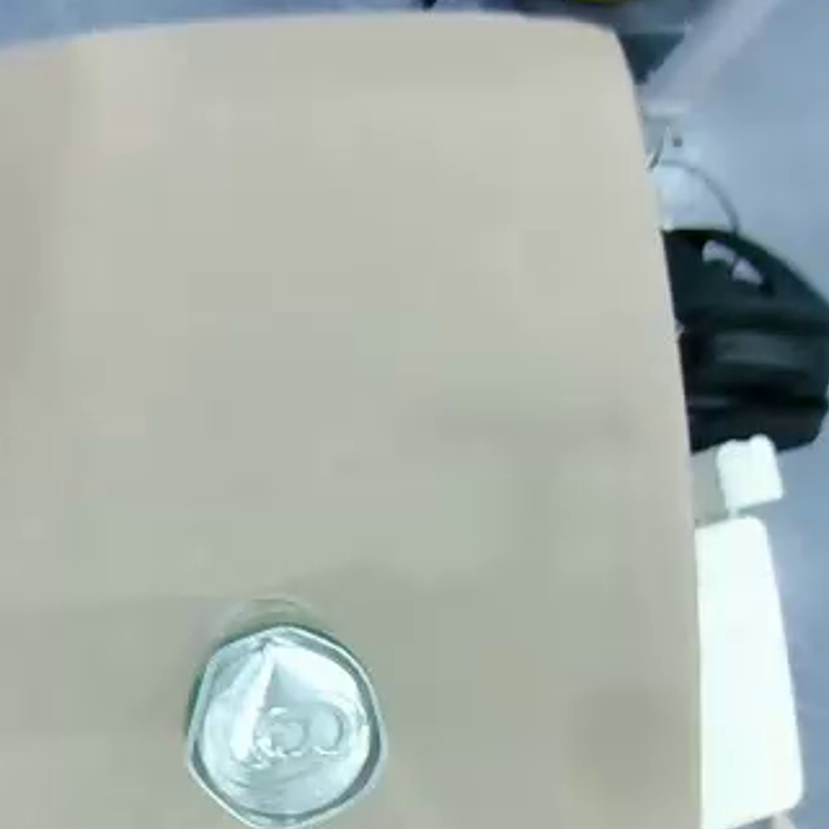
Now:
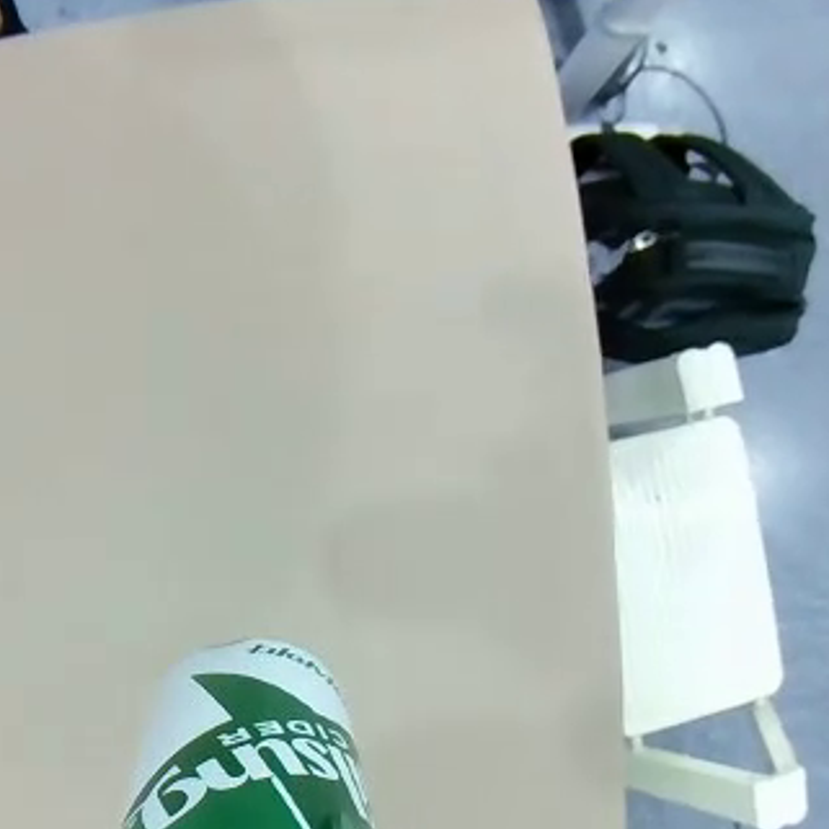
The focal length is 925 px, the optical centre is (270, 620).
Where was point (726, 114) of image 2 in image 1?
[740, 211]
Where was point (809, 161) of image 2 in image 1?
[822, 259]
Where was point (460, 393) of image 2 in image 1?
[537, 469]
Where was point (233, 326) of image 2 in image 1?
[282, 379]
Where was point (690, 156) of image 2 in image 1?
[711, 249]
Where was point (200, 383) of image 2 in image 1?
[240, 443]
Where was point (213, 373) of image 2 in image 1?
[256, 431]
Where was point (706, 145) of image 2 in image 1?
[730, 239]
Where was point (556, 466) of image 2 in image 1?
[639, 555]
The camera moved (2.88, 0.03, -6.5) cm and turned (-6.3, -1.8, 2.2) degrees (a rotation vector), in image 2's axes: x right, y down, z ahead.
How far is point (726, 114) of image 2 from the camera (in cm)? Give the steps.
Same point in image 1: (740, 211)
Lens distortion: too large to triangulate
Depth by eye ≈ 121.5 cm
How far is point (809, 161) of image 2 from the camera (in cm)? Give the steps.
Same point in image 1: (822, 259)
Lens distortion: too large to triangulate
Depth by eye ≈ 122.1 cm
